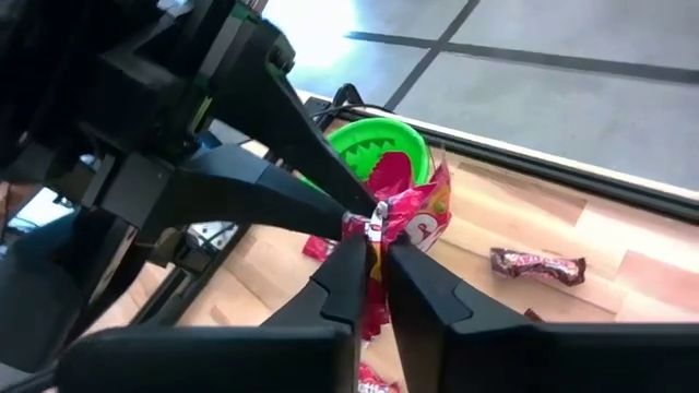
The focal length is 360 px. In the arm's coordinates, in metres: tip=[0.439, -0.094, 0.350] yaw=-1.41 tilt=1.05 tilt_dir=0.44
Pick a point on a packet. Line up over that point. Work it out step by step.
Packet: pixel (421, 213)
Where the gripper would land: (508, 392)
Error right in the picture: about 0.013 m (measured in the arm's xy plane; from this camera angle, the point appears left of the landing spot)
Error up in the picture: about 0.014 m
Picture right, in the arm's axes = (cos(yaw), sin(yaw)) = (cos(-1.41), sin(-1.41)) = (0.160, -0.987)
Picture up, in the arm's axes = (-sin(yaw), cos(yaw)) = (0.987, 0.160)
Move = error right * picture right + error up * picture up = 0.013 * (0.160, -0.987) + 0.014 * (0.987, 0.160) = (0.016, -0.011) m
Goal = tip + move = (0.439, -0.094) + (0.016, -0.011) = (0.455, -0.105) m
Length of the move = sqrt(0.016^2 + (-0.011)^2) = 0.019 m
Lined up already (within 0.02 m)? 0.019 < 0.02, so yes
